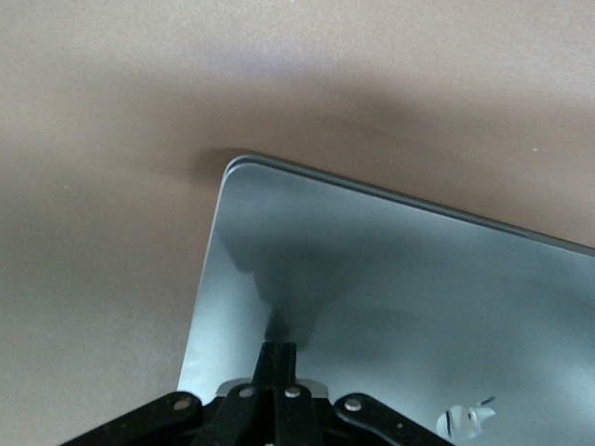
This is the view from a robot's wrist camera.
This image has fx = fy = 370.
camera range to the lid at (x=391, y=298) (inches): 6
the surface at (x=467, y=60) camera range (inches): 5
camera range to the surface at (x=360, y=138) (inches): 5
closer one (the surface at (x=510, y=39), the surface at (x=546, y=249)): surface at (x=510, y=39)
depth reading for the surface at (x=565, y=137) (inches): 5
camera depth of the surface at (x=577, y=264) (inches): 6
depth of the surface at (x=326, y=365) (inches): 7
